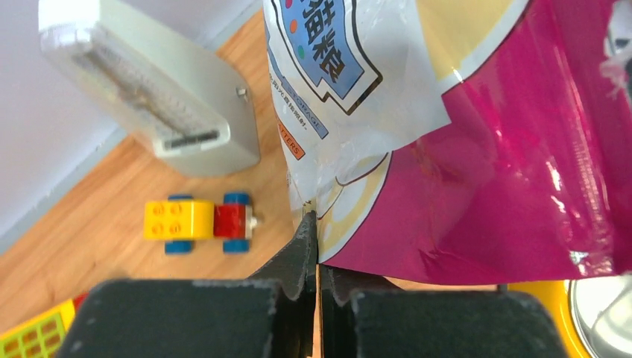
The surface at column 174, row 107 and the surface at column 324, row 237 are 207 mm apart.
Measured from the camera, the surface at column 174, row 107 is 256 mm away.
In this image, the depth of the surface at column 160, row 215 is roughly 274 mm.
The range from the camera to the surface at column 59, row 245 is 375 mm.
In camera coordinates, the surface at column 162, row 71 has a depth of 223 mm.
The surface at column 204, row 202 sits 278 mm from the camera.
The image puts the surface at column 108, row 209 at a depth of 375 mm.
